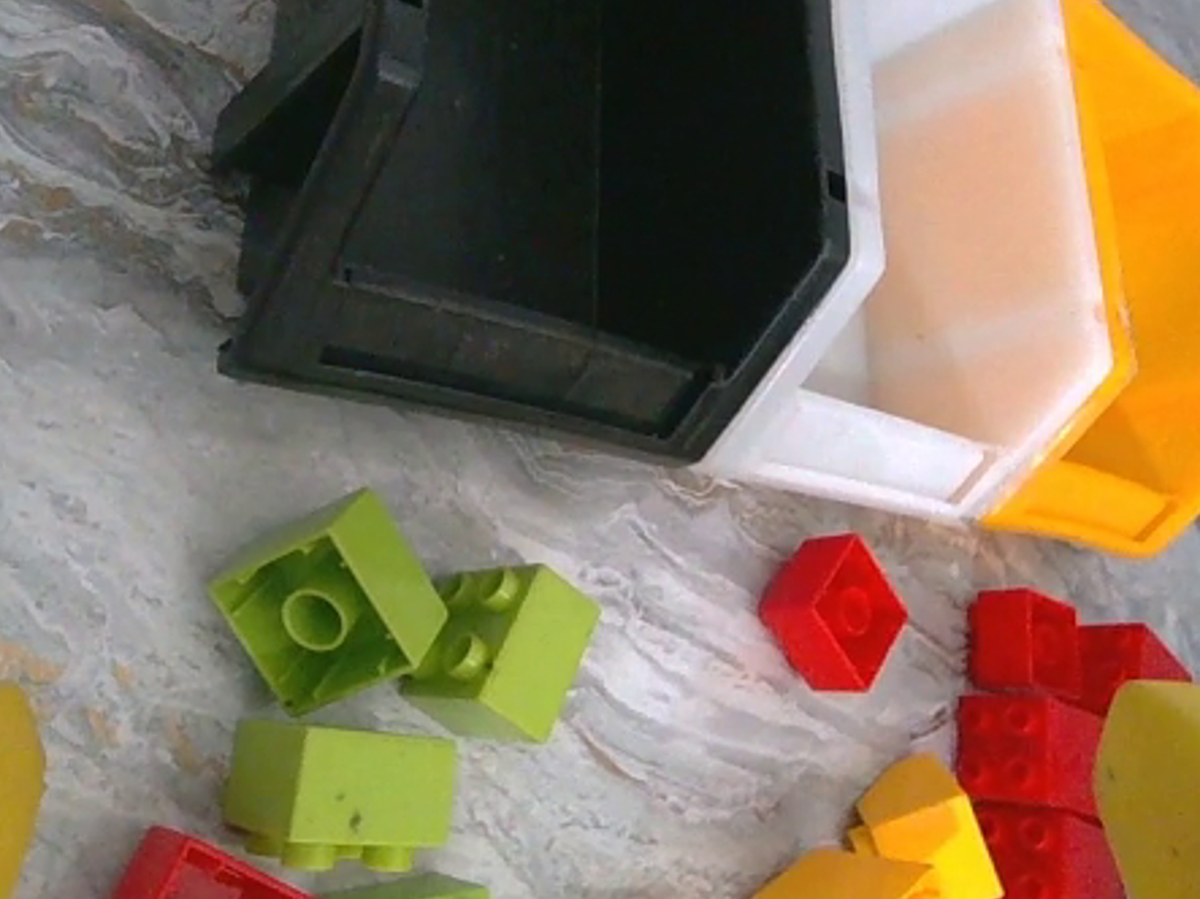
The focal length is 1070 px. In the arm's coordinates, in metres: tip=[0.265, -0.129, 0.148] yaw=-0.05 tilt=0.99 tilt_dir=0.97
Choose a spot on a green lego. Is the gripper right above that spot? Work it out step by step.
Green lego: at (331, 605)
Where the gripper would land: (104, 732)
Gap right in the image ≈ 0.034 m
Gap up in the image ≈ 0.024 m
Image right, in the arm's axes = (cos(yaw), sin(yaw)) = (cos(-0.05), sin(-0.05)) = (0.999, -0.050)
Image up, in the arm's axes = (-sin(yaw), cos(yaw)) = (0.050, 0.999)
Move = gap right × image right + gap up × image up = 0.034 × (0.999, -0.050) + 0.024 × (0.050, 0.999) = (0.035, 0.022) m
New position = tip + move = (0.265, -0.129) + (0.035, 0.022) = (0.300, -0.107) m
Length of the move = √(0.035² + 0.022²) = 0.041 m
Lined up (within 0.02 m)? 0.041 ≥ 0.02, so no
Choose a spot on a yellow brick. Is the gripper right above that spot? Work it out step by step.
Yellow brick: at (922, 821)
Where the gripper would land: (104, 732)
Gap right in the image ≈ 0.217 m
Gap up in the image ≈ -0.024 m
Image right, in the arm's axes = (cos(yaw), sin(yaw)) = (cos(-0.05), sin(-0.05)) = (0.999, -0.050)
Image up, in the arm's axes = (-sin(yaw), cos(yaw)) = (0.050, 0.999)
Move = gap right × image right + gap up × image up = 0.217 × (0.999, -0.050) + (-0.024) × (0.050, 0.999) = (0.216, -0.035) m
New position = tip + move = (0.265, -0.129) + (0.216, -0.035) = (0.481, -0.164) m
Length of the move = √(0.216² + (-0.035)²) = 0.219 m
Lined up (within 0.02 m)? 0.219 ≥ 0.02, so no
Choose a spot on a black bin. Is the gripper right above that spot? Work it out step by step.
Black bin: at (529, 150)
Where the gripper would land: (104, 732)
Gap right in the image ≈ 0.090 m
Gap up in the image ≈ 0.150 m
Image right, in the arm's axes = (cos(yaw), sin(yaw)) = (cos(-0.05), sin(-0.05)) = (0.999, -0.050)
Image up, in the arm's axes = (-sin(yaw), cos(yaw)) = (0.050, 0.999)
Move = gap right × image right + gap up × image up = 0.090 × (0.999, -0.050) + 0.150 × (0.050, 0.999) = (0.097, 0.145) m
New position = tip + move = (0.265, -0.129) + (0.097, 0.145) = (0.362, 0.016) m
Length of the move = √(0.097² + 0.145²) = 0.174 m
Lined up (within 0.02 m)? 0.174 ≥ 0.02, so no
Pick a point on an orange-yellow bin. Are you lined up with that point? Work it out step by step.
Orange-yellow bin: at (1130, 475)
Where the gripper would land: (104, 732)
Gap right in the image ≈ 0.354 m
Gap up in the image ≈ 0.091 m
Image right, in the arm's axes = (cos(yaw), sin(yaw)) = (cos(-0.05), sin(-0.05)) = (0.999, -0.050)
Image up, in the arm's axes = (-sin(yaw), cos(yaw)) = (0.050, 0.999)
Move = gap right × image right + gap up × image up = 0.354 × (0.999, -0.050) + 0.091 × (0.050, 0.999) = (0.358, 0.073) m
New position = tip + move = (0.265, -0.129) + (0.358, 0.073) = (0.623, -0.056) m
Length of the move = √(0.358² + 0.073²) = 0.365 m
Lined up (within 0.02 m)? 0.365 ≥ 0.02, so no
